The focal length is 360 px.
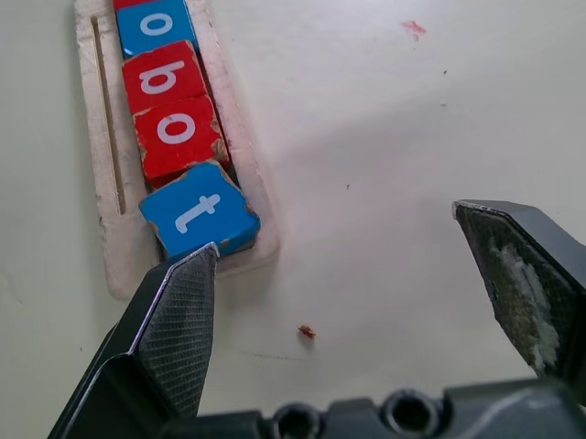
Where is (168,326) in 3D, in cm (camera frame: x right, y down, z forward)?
(-2.4, 2.1, 7.1)

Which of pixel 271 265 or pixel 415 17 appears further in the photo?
pixel 415 17

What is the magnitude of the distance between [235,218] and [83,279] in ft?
0.182

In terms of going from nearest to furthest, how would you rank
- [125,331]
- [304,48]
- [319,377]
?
[125,331] < [319,377] < [304,48]

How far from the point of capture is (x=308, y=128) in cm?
15.6

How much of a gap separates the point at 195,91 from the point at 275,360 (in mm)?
106

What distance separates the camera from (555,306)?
0.210 ft

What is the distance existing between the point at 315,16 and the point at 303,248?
0.413ft

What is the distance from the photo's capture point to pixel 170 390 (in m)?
0.067

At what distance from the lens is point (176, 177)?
13.0cm

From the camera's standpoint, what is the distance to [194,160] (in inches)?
5.14

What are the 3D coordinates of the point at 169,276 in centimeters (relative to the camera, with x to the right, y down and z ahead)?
(-2.5, 1.2, 7.7)

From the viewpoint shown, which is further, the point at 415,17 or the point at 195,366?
the point at 415,17

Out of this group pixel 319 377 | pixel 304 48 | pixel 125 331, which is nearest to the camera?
pixel 125 331

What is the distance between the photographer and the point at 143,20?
0.514ft

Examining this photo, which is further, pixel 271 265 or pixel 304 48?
pixel 304 48

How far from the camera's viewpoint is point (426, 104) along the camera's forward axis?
0.166 m

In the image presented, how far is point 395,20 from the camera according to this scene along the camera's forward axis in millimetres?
187

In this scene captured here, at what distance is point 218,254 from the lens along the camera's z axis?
0.391ft

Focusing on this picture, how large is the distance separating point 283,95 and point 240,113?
23 millimetres

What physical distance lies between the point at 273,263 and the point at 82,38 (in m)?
0.130

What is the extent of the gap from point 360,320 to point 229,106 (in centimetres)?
9.9

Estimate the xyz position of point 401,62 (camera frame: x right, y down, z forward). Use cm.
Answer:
(5.5, -7.7, 17.5)
